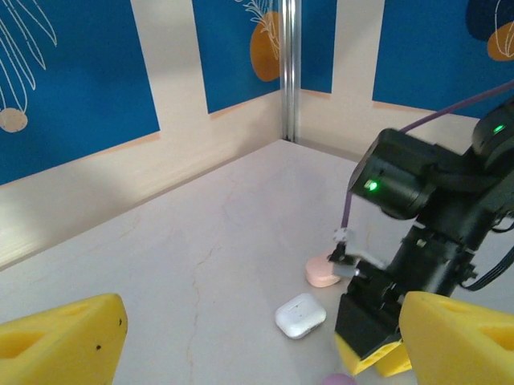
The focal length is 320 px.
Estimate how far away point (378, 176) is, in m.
0.28
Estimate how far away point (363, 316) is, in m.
0.28
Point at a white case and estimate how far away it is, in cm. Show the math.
Pixel: (297, 317)
Edges: (281, 329), (317, 302)
Size in the image = √((317 − 281)² + (329 − 302)²) = 45 px
Actual size ≈ 5.4 cm
Distance = focal length × actual size / size in the image = 320 × 5.4 / 45 = 38.4 cm
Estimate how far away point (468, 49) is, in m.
0.57
